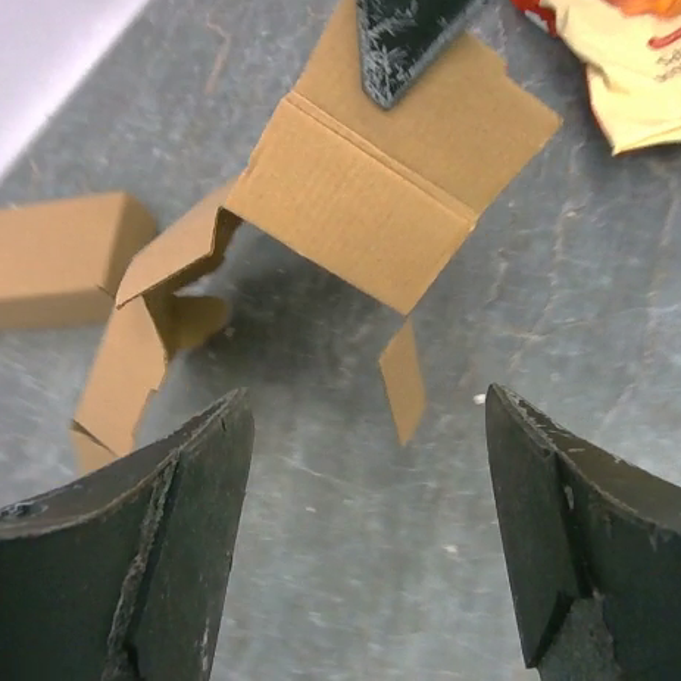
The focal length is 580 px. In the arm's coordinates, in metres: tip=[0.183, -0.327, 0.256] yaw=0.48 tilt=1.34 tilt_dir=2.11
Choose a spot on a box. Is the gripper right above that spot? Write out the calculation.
Box: at (372, 191)
Spot straight below the gripper: (467, 528)
Error right in the image ≈ -0.006 m
Error up in the image ≈ 0.098 m
Image right, in the arm's axes = (cos(yaw), sin(yaw)) = (cos(0.48), sin(0.48)) = (0.887, 0.462)
Image up, in the arm's axes = (-sin(yaw), cos(yaw)) = (-0.462, 0.887)
Move = error right × image right + error up × image up = -0.006 × (0.887, 0.462) + 0.098 × (-0.462, 0.887) = (-0.051, 0.084) m
New position = tip + move = (0.183, -0.327) + (-0.051, 0.084) = (0.132, -0.243) m
Distance to move = √((-0.051)² + 0.084²) = 0.098 m
Lined up (within 0.02 m)? 0.098 ≥ 0.02, so no
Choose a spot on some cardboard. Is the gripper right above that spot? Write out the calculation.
Cardboard: at (41, 265)
Spot straight below the gripper: (467, 528)
Error right in the image ≈ -0.319 m
Error up in the image ≈ 0.204 m
Image right, in the arm's axes = (cos(yaw), sin(yaw)) = (cos(0.48), sin(0.48)) = (0.887, 0.462)
Image up, in the arm's axes = (-sin(yaw), cos(yaw)) = (-0.462, 0.887)
Move = error right × image right + error up × image up = -0.319 × (0.887, 0.462) + 0.204 × (-0.462, 0.887) = (-0.377, 0.034) m
New position = tip + move = (0.183, -0.327) + (-0.377, 0.034) = (-0.194, -0.293) m
Distance to move = √((-0.377)² + 0.034²) = 0.379 m
Lined up (within 0.02 m)? 0.379 ≥ 0.02, so no
